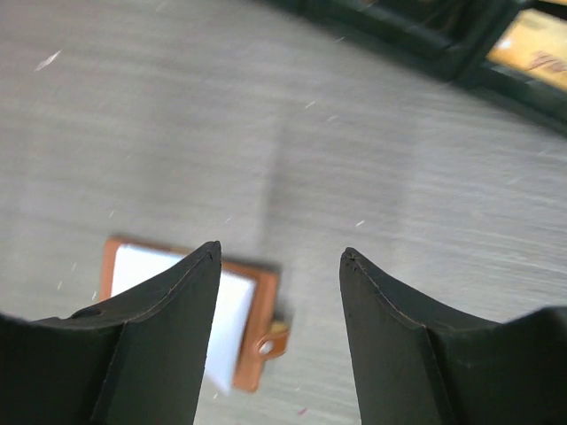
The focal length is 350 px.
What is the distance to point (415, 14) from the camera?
0.258 meters

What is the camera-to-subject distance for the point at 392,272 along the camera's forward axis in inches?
11.52

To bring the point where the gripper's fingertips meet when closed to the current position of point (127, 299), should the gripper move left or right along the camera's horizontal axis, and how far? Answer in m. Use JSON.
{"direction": "left", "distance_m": 0.037}

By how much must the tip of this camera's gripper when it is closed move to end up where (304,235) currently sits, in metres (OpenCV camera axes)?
(0.019, 0.002, 0.147)

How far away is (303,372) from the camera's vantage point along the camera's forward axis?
12.00 inches

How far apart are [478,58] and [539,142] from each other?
0.330ft

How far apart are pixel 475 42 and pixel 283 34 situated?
5.69 inches

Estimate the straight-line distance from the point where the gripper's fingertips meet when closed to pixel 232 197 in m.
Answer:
0.159

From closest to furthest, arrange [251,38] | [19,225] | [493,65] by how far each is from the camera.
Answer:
1. [493,65]
2. [251,38]
3. [19,225]

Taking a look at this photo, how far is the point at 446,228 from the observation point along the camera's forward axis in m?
0.287

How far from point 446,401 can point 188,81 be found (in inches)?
11.74

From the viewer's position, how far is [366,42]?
0.253 m

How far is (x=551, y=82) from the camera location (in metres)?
0.235

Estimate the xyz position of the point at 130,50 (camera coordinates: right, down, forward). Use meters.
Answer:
(-0.133, -0.140, 0.297)

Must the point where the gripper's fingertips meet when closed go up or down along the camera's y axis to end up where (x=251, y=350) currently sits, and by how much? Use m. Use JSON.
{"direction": "down", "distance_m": 0.095}

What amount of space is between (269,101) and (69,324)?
257 millimetres

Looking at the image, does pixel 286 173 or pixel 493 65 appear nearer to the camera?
pixel 493 65

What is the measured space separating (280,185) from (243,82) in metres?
0.092

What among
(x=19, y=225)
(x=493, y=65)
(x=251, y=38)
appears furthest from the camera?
(x=19, y=225)

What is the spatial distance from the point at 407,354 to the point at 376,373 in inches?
1.04

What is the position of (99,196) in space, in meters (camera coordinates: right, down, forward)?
(-0.166, -0.014, 0.309)

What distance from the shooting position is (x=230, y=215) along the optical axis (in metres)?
0.300

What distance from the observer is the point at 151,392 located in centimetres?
7.6

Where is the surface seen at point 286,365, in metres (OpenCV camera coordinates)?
(0.002, 0.135, 0.306)

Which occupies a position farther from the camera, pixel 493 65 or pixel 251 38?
pixel 251 38

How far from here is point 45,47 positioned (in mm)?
303
